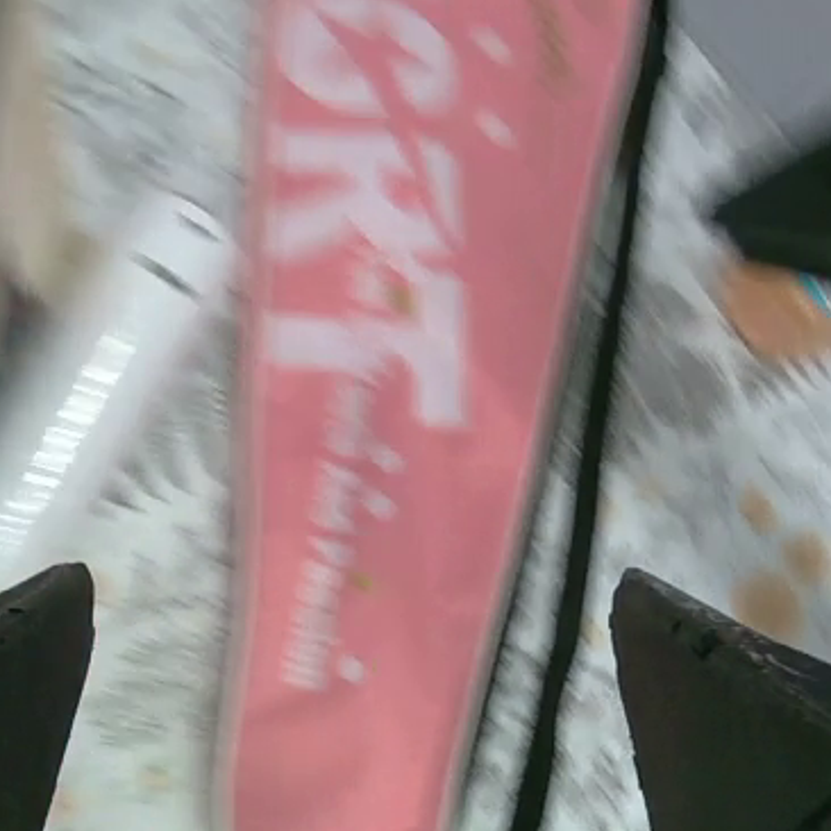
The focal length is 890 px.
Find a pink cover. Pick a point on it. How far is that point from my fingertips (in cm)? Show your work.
Where the fingertips would meet: at (346, 586), depth ≈ 14.9 cm
Pink cover: at (448, 64), depth ≈ 52.1 cm
Forward = object depth − fingertip depth = 52.1 − 14.9 = 37.2 cm
Right of the fingertips ≈ 5.6 cm
Down from the fingertips ≈ -26.0 cm
Total distance = √(forward² + right² + down²) = √(37.2² + 5.6² + (-26.0)²) = 45.7 cm
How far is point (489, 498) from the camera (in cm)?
43.0
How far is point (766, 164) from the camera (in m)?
0.267
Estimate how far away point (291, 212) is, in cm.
46.7
